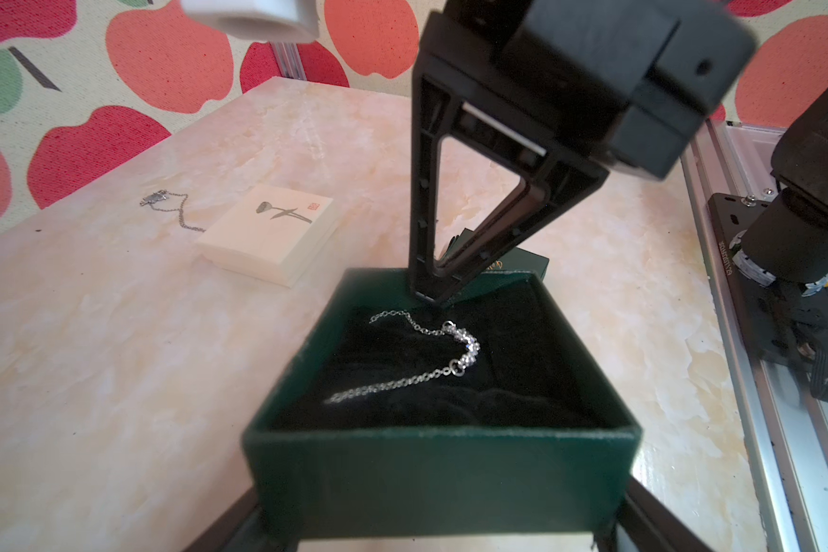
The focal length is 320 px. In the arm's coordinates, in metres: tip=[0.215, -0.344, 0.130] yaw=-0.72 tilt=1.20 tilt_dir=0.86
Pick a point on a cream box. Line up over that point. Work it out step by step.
Cream box: at (271, 237)
Where the gripper would land: (453, 518)
Gap right in the picture ≈ -0.160 m
Gap up in the picture ≈ 0.188 m
Picture right, in the arm's axes = (cos(yaw), sin(yaw)) = (cos(-0.72), sin(-0.72)) = (0.752, -0.659)
Picture up, in the arm's axes = (-sin(yaw), cos(yaw)) = (0.659, 0.752)
Move = gap right * picture right + gap up * picture up = -0.160 * (0.752, -0.659) + 0.188 * (0.659, 0.752) = (0.004, 0.247) m
New position = tip + move = (0.215, -0.344) + (0.004, 0.247) = (0.219, -0.097) m
Distance to move = sqrt(0.004^2 + 0.247^2) = 0.247 m
Lined up already (within 0.02 m)? 0.247 >= 0.02, so no
